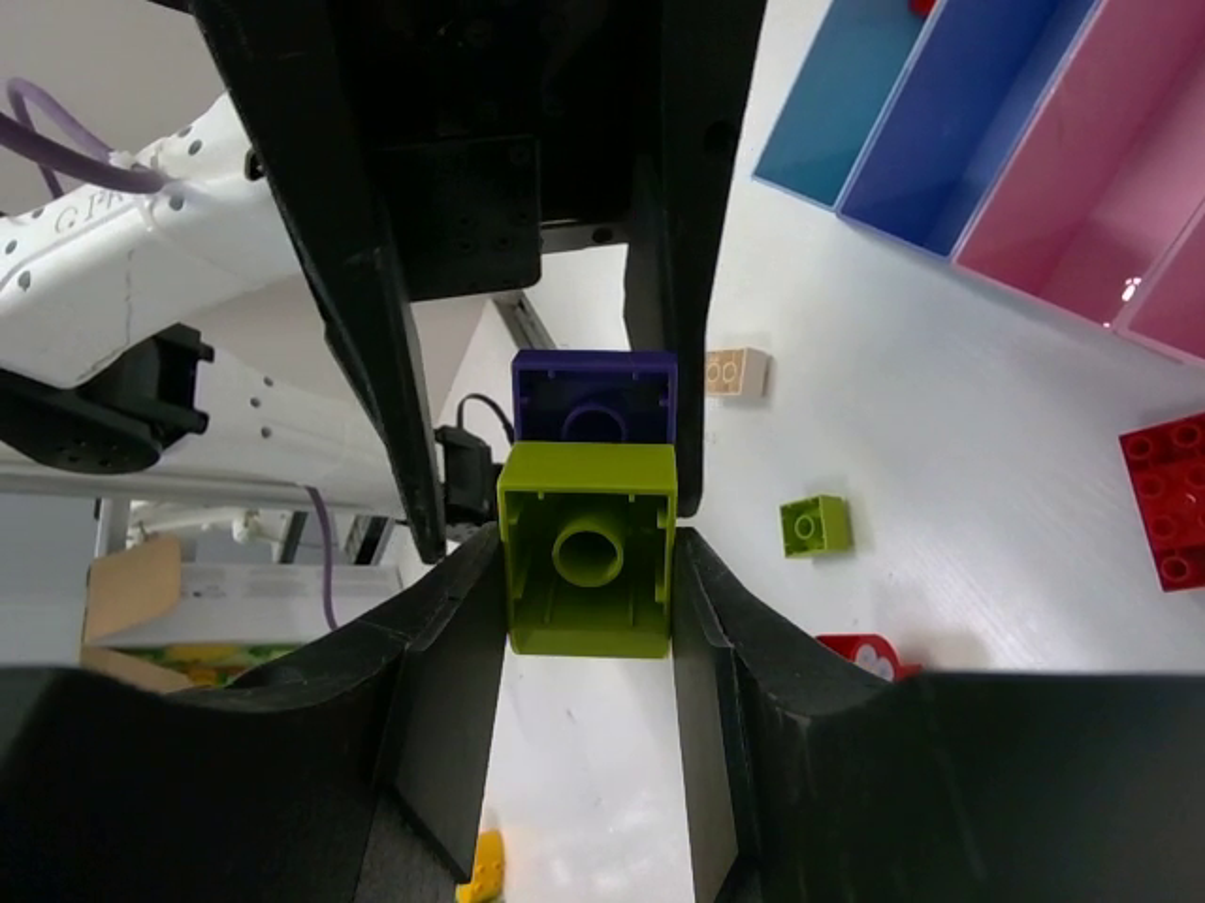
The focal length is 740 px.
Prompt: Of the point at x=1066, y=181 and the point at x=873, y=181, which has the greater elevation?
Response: the point at x=873, y=181

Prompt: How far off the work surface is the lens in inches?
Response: 13.8 inches

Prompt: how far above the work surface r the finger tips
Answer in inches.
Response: 10.6 inches

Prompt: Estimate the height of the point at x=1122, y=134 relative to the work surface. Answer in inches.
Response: 0.6 inches

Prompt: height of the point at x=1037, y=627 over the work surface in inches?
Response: 0.0 inches

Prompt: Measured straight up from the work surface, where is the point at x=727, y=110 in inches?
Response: 10.2 inches

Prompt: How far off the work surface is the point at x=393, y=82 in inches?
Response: 12.3 inches

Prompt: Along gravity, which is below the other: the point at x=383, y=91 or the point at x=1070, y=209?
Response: the point at x=1070, y=209

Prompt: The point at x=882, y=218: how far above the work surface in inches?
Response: 1.7 inches

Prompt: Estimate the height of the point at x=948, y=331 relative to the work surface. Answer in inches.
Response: 0.0 inches

